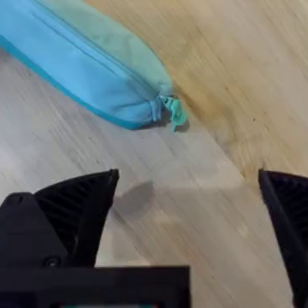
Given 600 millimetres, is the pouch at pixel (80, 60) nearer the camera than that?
yes
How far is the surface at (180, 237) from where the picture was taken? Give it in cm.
~33.7 centimetres
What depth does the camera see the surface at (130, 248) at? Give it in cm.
~33.7 centimetres
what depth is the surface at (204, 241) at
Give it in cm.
~33.6 centimetres
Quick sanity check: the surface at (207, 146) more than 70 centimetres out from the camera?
no
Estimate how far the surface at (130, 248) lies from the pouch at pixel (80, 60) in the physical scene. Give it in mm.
~195 millimetres
